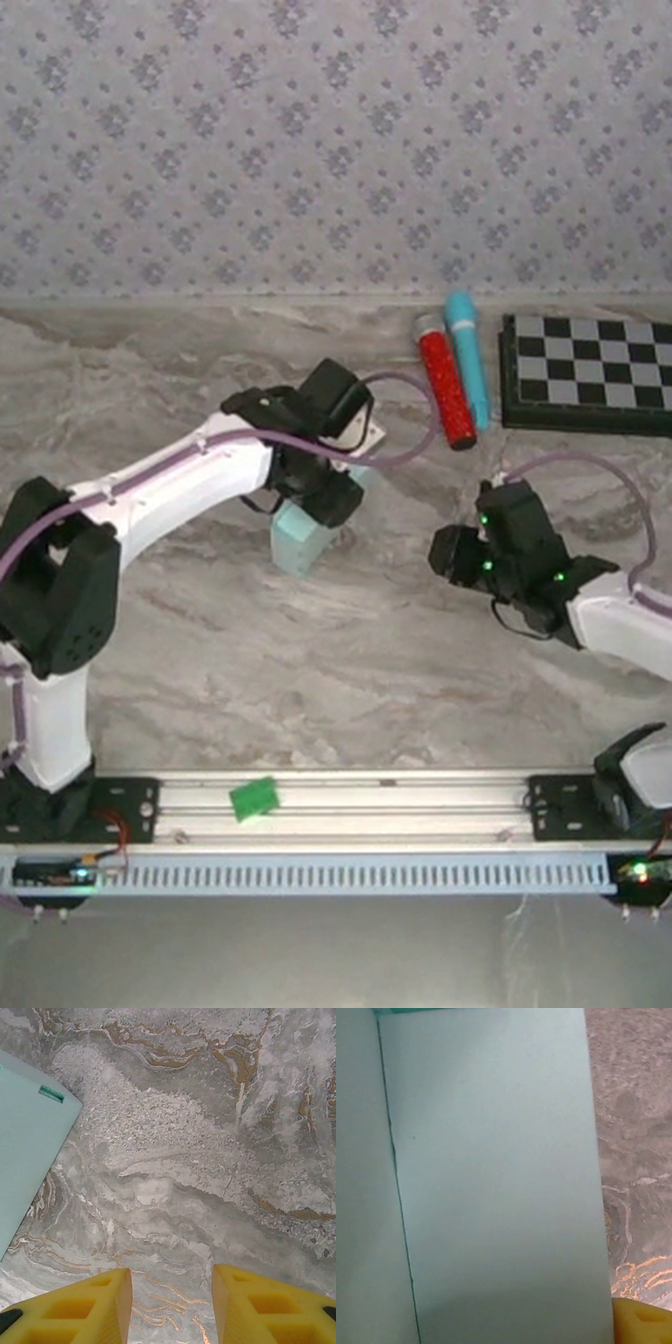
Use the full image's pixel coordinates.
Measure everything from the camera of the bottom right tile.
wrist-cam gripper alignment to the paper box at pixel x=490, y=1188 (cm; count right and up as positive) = (-1, 4)
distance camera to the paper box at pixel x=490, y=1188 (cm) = 7
